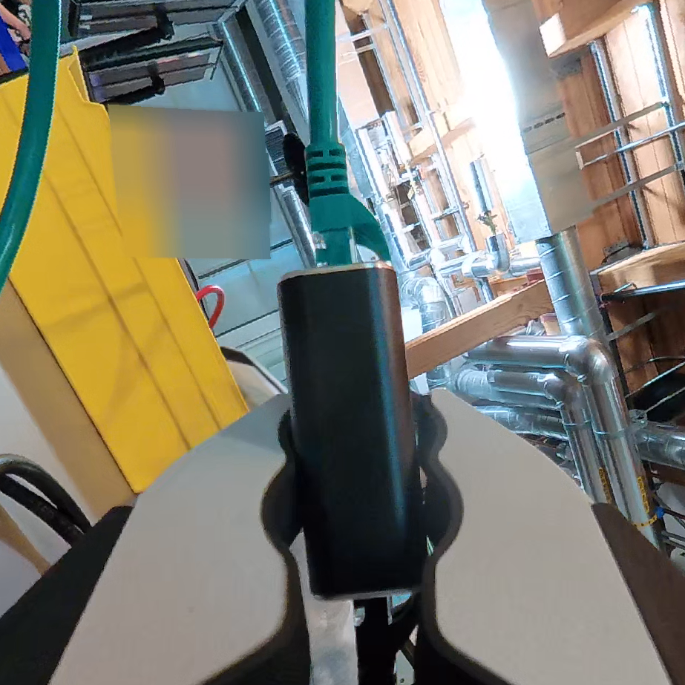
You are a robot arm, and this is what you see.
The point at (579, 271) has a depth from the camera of 299.7 cm.
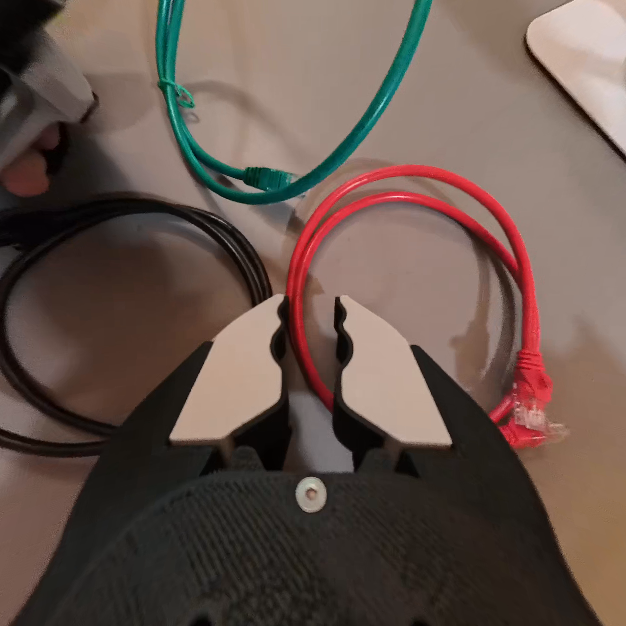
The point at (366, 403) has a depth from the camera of 7.3 cm.
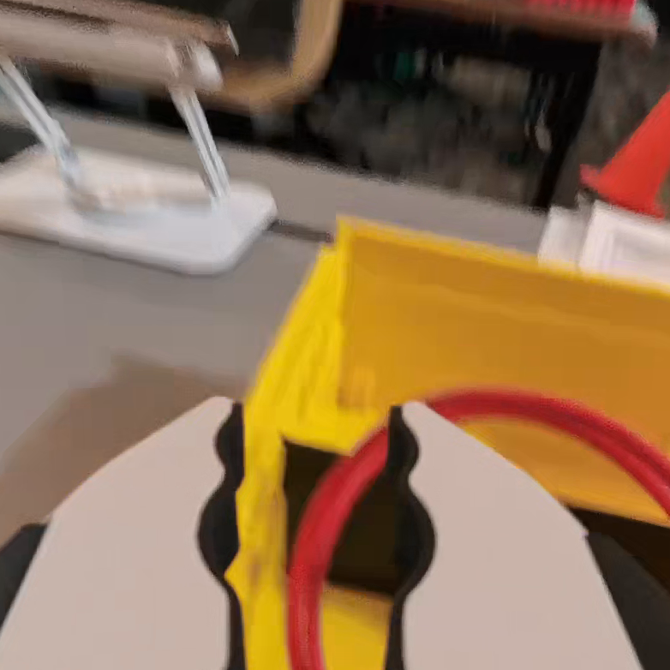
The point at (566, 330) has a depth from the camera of 35.8 cm.
